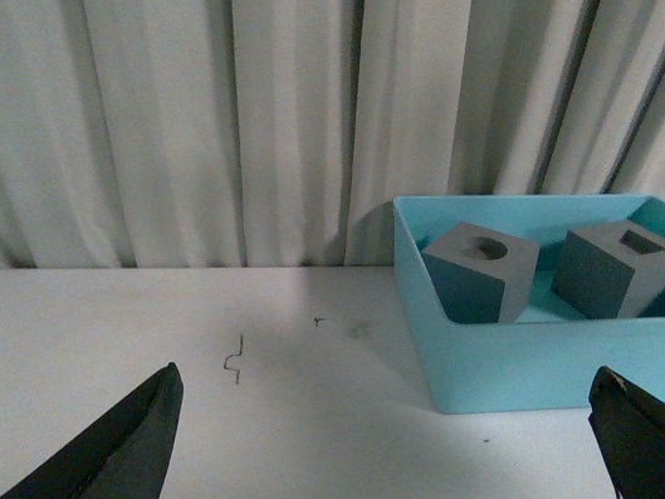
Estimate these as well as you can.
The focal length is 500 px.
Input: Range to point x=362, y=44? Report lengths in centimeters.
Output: Around 48.4 centimeters.
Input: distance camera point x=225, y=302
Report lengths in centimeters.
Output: 56.9 centimeters, roughly.
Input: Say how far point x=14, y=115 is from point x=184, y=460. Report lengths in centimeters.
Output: Straight line: 37.7 centimeters.
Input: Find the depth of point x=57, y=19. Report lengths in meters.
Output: I'd say 0.462 meters.
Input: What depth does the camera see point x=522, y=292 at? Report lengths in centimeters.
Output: Somewhere near 50.7 centimeters.
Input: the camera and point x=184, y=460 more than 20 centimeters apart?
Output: Yes.
